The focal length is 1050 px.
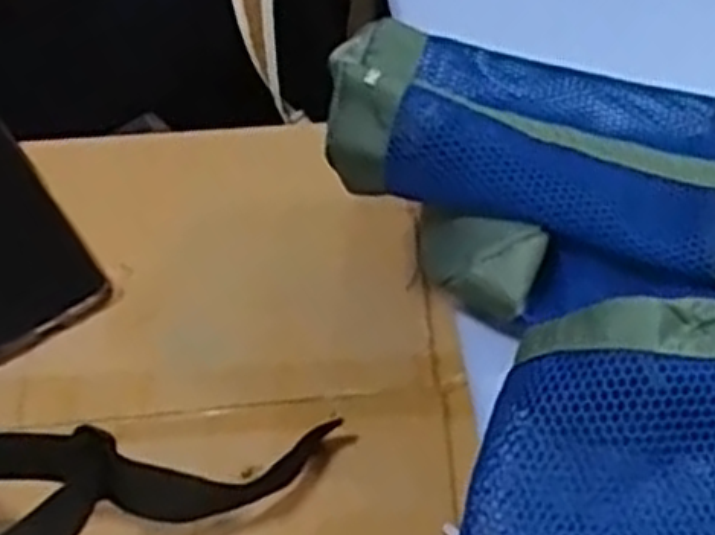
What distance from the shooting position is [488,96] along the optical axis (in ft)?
1.627

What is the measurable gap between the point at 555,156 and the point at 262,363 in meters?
0.198

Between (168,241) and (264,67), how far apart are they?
32.2 cm

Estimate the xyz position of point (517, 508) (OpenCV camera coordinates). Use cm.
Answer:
(5.5, 8.3, 36.1)

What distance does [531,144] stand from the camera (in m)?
0.482

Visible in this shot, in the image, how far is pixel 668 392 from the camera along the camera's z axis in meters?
0.357

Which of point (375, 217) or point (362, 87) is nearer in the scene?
point (362, 87)

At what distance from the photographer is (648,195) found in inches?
18.82

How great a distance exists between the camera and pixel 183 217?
2.077 feet

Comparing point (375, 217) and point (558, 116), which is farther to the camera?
point (375, 217)

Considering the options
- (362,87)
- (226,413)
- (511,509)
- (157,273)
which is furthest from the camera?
(157,273)

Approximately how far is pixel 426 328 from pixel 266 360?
0.288 feet

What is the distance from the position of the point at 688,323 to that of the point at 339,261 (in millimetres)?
269

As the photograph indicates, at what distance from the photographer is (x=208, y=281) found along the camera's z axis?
0.616 meters

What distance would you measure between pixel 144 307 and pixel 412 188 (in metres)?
0.189

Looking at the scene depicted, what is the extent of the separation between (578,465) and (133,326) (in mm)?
310

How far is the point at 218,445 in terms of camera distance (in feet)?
1.738

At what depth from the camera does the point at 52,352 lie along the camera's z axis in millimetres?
586

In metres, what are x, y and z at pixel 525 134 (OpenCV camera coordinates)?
(0.078, -0.062, 0.483)

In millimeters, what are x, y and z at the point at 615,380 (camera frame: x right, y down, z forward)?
(89, 39, 361)

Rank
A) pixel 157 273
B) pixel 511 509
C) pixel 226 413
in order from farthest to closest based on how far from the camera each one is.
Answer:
pixel 157 273, pixel 226 413, pixel 511 509

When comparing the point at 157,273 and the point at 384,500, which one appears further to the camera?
the point at 157,273

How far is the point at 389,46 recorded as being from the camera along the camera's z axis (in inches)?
19.84
